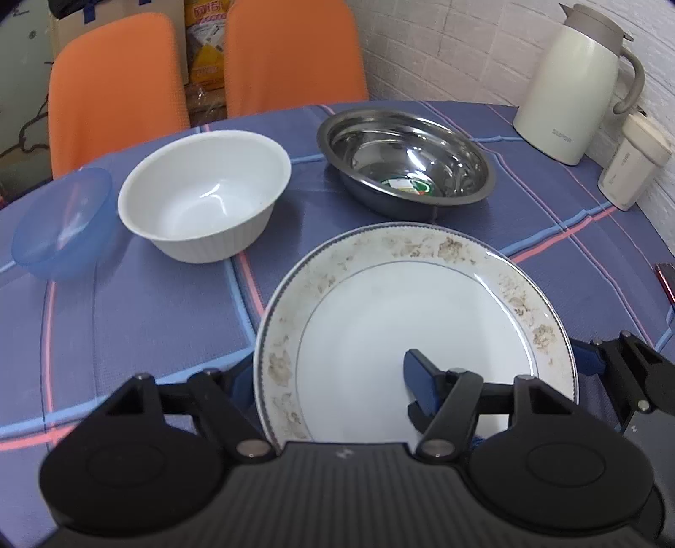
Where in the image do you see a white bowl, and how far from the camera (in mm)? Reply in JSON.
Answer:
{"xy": [207, 193], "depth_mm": 218}

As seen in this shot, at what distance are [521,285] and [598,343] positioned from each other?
0.065 m

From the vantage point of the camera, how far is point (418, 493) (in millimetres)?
47

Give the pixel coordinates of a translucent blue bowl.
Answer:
[63,224]

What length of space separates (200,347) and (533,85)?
0.523 metres

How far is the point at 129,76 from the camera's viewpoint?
0.442 meters

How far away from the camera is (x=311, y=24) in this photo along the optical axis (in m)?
0.587

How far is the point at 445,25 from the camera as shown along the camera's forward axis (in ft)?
1.820

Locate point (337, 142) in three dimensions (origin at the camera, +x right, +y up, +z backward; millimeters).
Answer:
(-8, 110, -234)

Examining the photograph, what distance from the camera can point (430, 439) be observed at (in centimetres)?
6.4

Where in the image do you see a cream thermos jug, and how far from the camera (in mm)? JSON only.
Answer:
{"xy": [578, 84], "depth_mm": 280}

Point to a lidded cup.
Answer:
(633, 164)

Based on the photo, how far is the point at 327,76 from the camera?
0.689m

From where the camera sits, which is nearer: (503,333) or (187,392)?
(187,392)

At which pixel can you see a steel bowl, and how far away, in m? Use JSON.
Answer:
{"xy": [406, 155], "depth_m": 0.258}

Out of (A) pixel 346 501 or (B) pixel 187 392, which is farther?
(B) pixel 187 392

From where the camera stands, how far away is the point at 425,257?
195mm

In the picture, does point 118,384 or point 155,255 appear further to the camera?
point 155,255

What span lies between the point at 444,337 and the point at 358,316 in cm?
5.2

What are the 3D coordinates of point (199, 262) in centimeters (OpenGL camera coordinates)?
(-9.3, 1.1, -18.1)

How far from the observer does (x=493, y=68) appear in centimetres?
50.9

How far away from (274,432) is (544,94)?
50.1 centimetres

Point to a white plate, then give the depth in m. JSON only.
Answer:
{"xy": [421, 319], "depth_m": 0.181}
